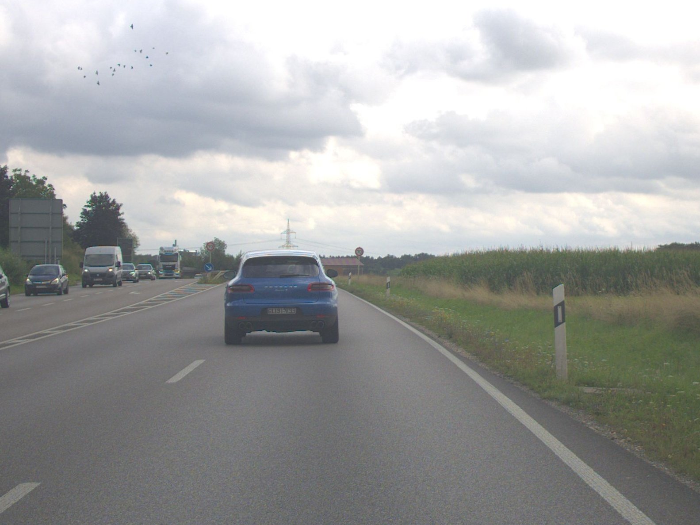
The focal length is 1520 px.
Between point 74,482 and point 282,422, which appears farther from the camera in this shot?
point 282,422

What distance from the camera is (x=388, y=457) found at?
10733 millimetres

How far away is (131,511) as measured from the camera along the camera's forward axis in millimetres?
8654

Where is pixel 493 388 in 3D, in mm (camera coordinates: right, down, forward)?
(1520, 1328, 16050)

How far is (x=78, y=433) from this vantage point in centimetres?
1250

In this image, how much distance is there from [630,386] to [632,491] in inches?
289

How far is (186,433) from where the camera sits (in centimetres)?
1247

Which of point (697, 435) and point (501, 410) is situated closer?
point (697, 435)

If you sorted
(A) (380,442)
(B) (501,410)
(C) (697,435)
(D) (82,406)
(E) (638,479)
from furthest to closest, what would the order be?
1. (D) (82,406)
2. (B) (501,410)
3. (C) (697,435)
4. (A) (380,442)
5. (E) (638,479)

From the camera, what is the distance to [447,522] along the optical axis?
8274mm

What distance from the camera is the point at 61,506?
29.2 feet

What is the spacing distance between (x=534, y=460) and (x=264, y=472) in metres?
1.92

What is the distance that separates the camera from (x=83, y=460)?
427 inches

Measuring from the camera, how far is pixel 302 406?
14.5 metres

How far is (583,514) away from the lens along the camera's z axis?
27.6ft

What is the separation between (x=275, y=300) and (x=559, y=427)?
12.0 meters

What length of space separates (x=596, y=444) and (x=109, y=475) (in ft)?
11.9

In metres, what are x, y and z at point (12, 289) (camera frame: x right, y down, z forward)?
(-11.31, 0.88, 50.84)

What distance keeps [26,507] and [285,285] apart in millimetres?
15220

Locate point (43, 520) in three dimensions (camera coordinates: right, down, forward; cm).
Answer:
(-171, 142, 845)

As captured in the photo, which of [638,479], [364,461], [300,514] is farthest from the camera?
[364,461]

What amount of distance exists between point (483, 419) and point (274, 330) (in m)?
11.8

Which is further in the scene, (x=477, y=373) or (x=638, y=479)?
(x=477, y=373)
